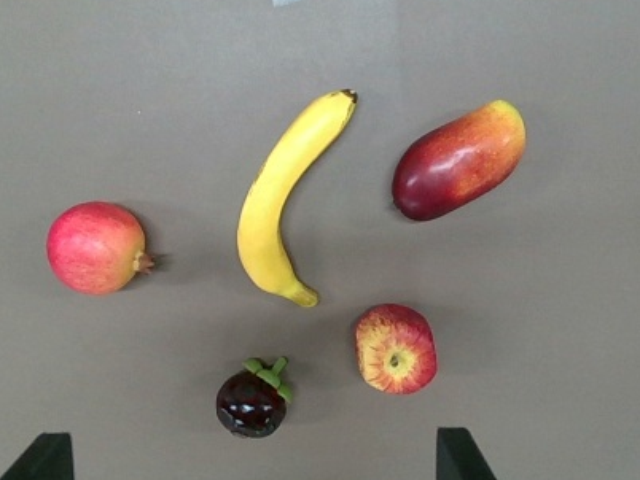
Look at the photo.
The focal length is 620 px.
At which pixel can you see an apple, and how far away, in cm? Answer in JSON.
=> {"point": [397, 350], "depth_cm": 50.2}
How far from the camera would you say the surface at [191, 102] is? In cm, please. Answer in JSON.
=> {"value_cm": 51.9}
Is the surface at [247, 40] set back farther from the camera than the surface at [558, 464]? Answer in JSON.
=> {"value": false}
